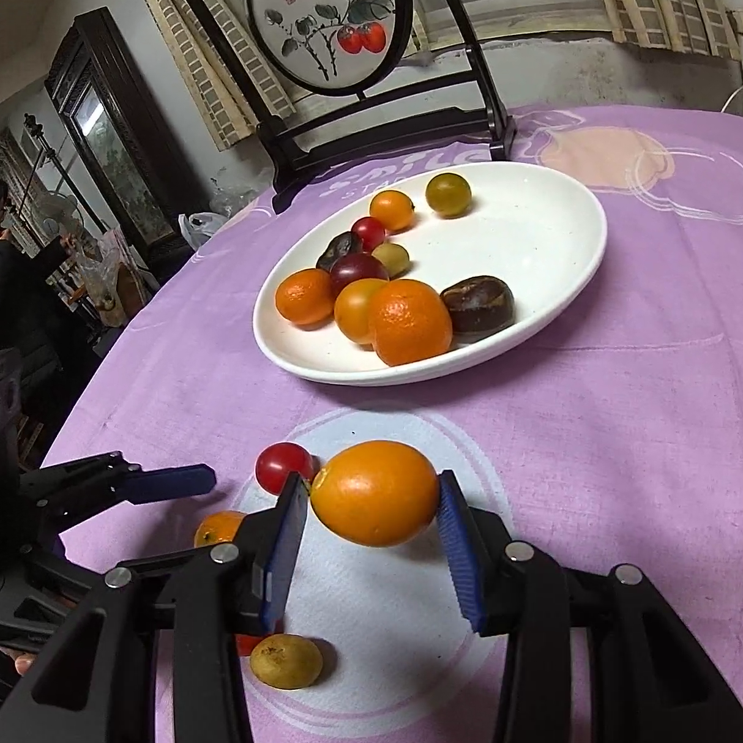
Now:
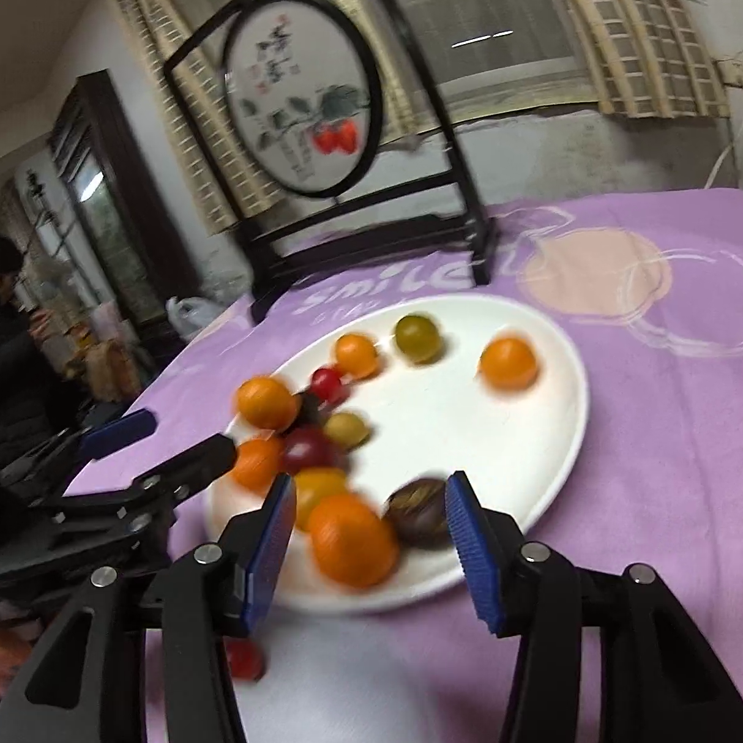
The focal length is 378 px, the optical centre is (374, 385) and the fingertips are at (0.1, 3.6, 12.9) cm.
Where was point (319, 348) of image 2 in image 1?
[356, 207]
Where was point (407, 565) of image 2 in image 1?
[459, 347]
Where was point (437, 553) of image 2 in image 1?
[490, 334]
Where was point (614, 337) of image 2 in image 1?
[624, 202]
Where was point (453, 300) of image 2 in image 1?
[481, 165]
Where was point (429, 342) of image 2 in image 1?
[462, 194]
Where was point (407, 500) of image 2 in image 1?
[459, 290]
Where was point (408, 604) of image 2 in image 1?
[463, 370]
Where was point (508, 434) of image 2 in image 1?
[538, 255]
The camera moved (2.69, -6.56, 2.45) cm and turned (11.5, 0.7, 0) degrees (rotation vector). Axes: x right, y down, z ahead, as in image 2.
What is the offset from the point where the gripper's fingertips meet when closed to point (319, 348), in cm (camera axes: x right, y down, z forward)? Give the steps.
In image 1: (356, 207)
Lens distortion: too large to triangulate
Estimated depth ≈ 33.8 cm
Right of the camera = (x − centre x) × depth ÷ focal length = (319 − 374) × 33.8 ÷ 378 = -4.9 cm
Down from the camera = (y − centre y) × depth ÷ focal length = (348 − 385) × 33.8 ÷ 378 = -3.3 cm
From the fingertips = (right, down, depth) − fingertips = (-4.9, -3.3, 33.8) − (0.1, 3.6, 12.9) = (-5.0, -6.9, 20.9) cm
Between the fingers? no
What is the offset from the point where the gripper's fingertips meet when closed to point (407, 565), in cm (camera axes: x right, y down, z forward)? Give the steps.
In image 1: (459, 347)
Lens distortion: too large to triangulate
Estimated depth ≈ 16.5 cm
Right of the camera ≈ 1.6 cm
Down from the camera ≈ 8.6 cm
From the fingertips = (right, down, depth) − fingertips = (1.6, 8.6, 16.5) − (0.1, 3.6, 12.9) = (1.5, 5.0, 3.6) cm
Between the fingers? no
